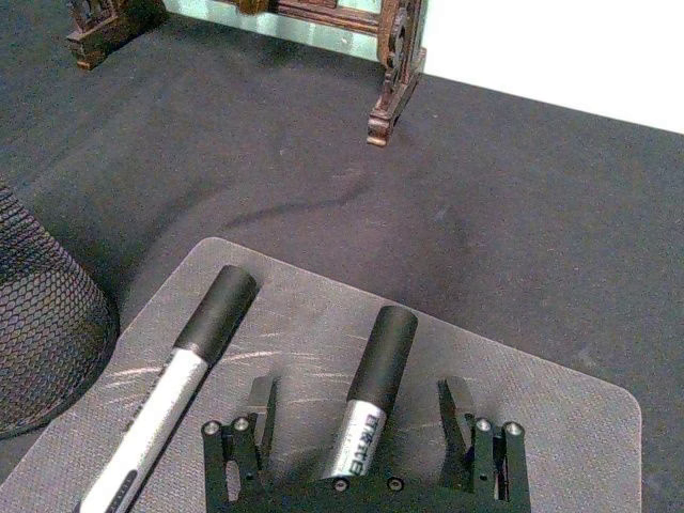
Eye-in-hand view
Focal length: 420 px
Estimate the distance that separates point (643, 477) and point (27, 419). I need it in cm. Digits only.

25.0

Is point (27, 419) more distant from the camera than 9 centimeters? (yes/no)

Yes

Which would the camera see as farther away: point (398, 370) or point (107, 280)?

point (107, 280)

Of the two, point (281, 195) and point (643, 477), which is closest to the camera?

point (643, 477)

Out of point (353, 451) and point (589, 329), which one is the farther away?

point (589, 329)

